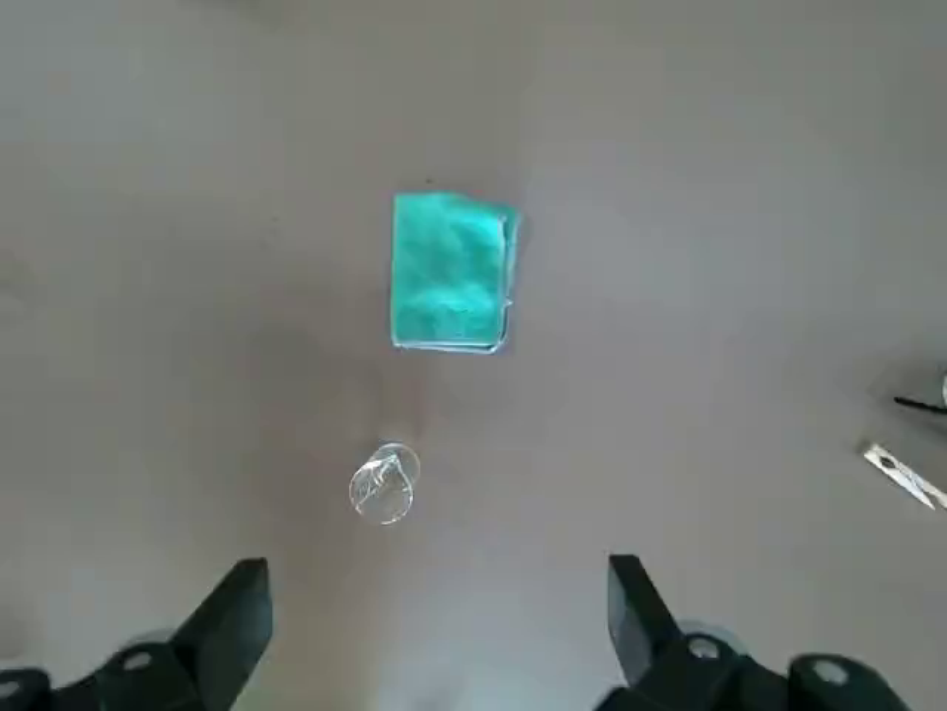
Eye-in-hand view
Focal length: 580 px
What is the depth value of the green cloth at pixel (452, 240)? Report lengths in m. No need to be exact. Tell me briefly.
From the lens, the green cloth at pixel (452, 240) is about 0.54 metres away.
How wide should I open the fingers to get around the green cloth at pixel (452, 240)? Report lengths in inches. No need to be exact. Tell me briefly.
The estimated width of the green cloth at pixel (452, 240) is 5 inches.
